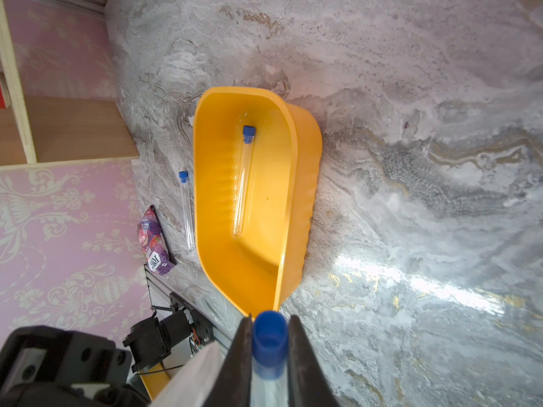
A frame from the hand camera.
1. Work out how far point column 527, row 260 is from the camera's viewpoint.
about 0.158 m
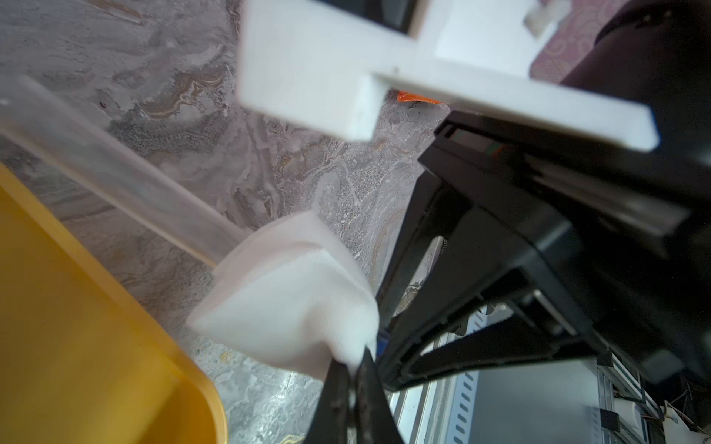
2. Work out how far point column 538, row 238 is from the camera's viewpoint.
about 0.068 m
